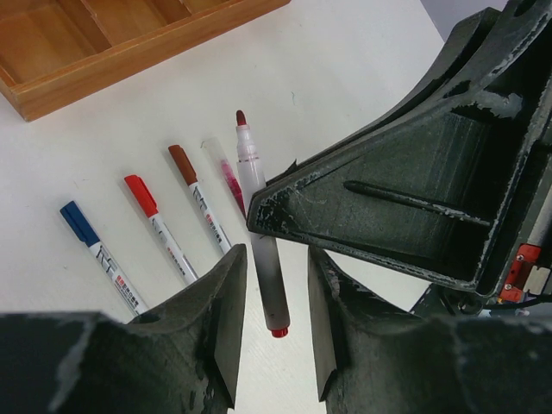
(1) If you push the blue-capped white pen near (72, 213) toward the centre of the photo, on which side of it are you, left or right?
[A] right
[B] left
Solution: B
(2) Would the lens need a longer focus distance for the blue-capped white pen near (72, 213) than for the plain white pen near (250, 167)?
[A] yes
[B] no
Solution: A
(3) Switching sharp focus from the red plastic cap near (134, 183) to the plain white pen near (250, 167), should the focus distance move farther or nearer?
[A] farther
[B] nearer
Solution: B
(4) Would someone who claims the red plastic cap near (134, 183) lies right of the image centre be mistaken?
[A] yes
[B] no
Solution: A
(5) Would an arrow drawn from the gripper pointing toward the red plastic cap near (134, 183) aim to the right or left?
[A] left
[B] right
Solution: A
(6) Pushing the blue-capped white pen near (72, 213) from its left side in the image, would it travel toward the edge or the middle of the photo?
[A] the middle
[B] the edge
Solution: A
